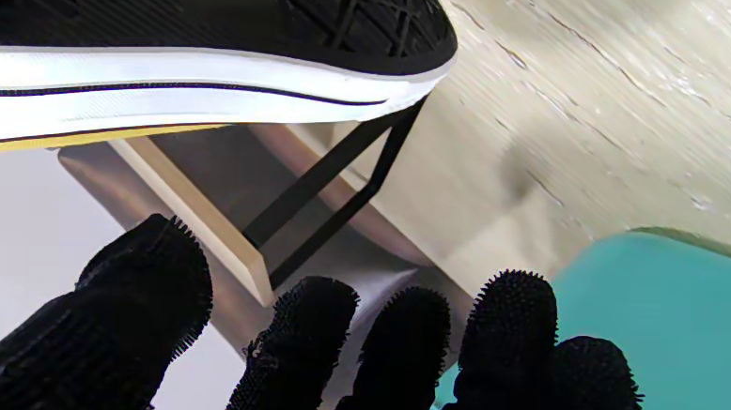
camera-to-pixel (248, 191) distance: 0.57 meters.
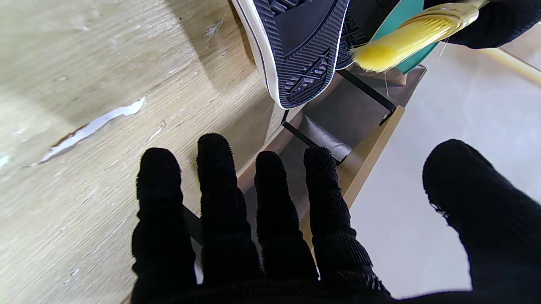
camera-to-pixel (114, 42) distance: 0.10 meters.
